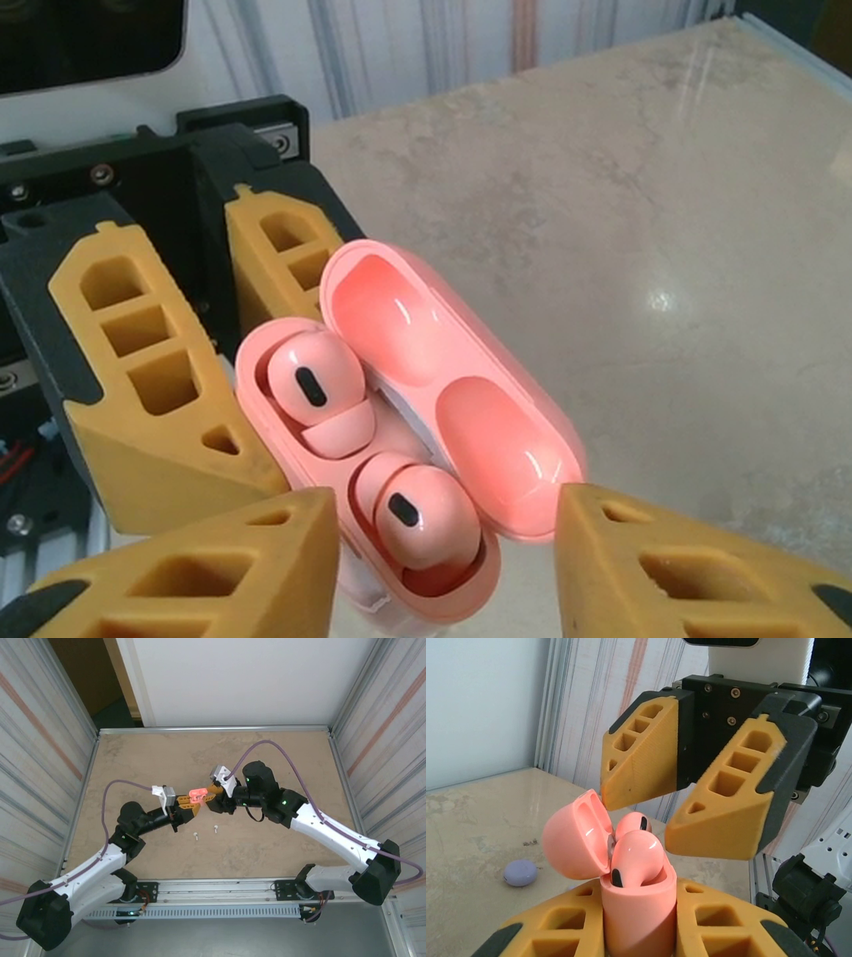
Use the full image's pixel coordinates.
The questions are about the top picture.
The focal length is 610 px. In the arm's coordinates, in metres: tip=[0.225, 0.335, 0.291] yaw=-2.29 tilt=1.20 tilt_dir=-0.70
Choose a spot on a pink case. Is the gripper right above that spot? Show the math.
Pink case: pixel (472, 421)
Where the gripper would land: (456, 526)
Offset right in the image ≈ 0.003 m
Offset up in the image ≈ 0.017 m
Image right, in the arm's axes = (cos(yaw), sin(yaw)) = (cos(-2.29), sin(-2.29)) = (-0.659, -0.752)
Image up, in the arm's axes = (-sin(yaw), cos(yaw)) = (0.752, -0.659)
Move = offset right × image right + offset up × image up = 0.003 × (-0.659, -0.752) + 0.017 × (0.752, -0.659) = (0.011, -0.013) m
Goal = tip + move = (0.225, 0.335) + (0.011, -0.013) = (0.236, 0.322) m
Length of the move = √(0.011² + (-0.013)²) = 0.017 m
Lined up (within 0.02 m)? 0.017 < 0.02, so yes
